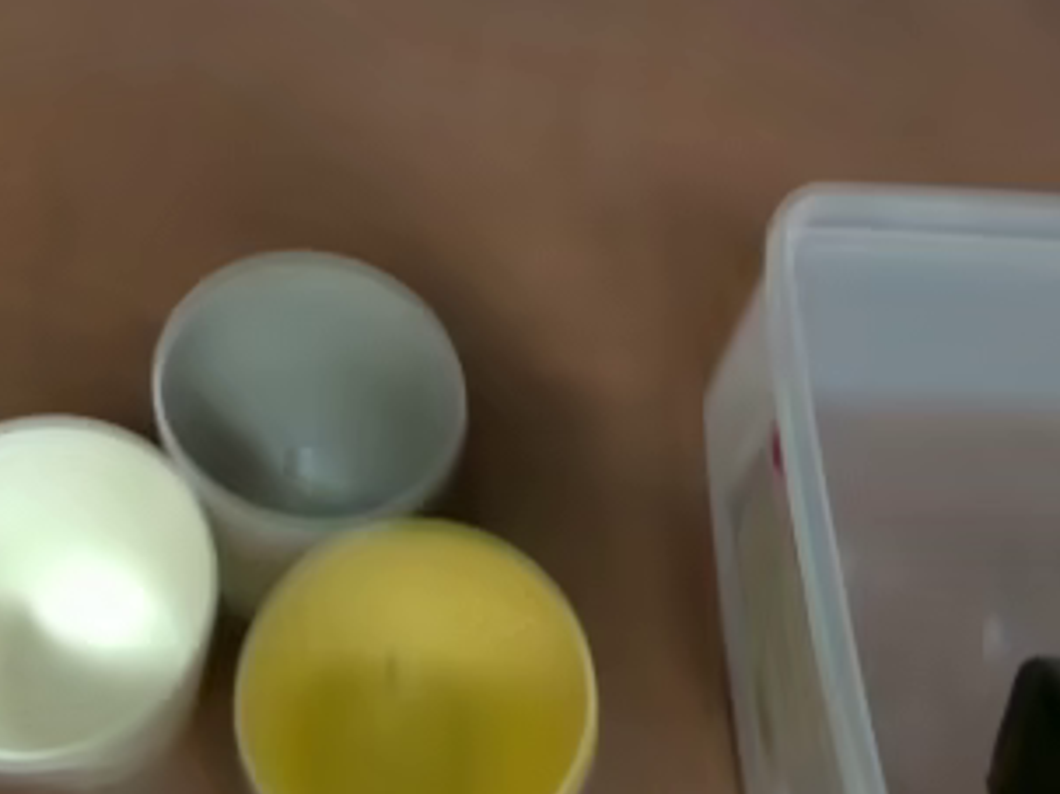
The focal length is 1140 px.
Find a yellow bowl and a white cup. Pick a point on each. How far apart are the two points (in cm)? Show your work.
Yellow bowl: at (411, 669), depth: about 29.5 cm
White cup: at (40, 561), depth: about 29.7 cm
Gap in the image plane: about 10.1 cm
Depth gap = 29.7 - 29.5 = 0.2 cm
Distance = sqrt(gap in the image plane^2 + depth gap^2) = sqrt(10.1^2 + 0.2^2) = 10.1 cm
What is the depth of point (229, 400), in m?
0.318
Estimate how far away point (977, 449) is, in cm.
38.6
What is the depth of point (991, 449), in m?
0.387
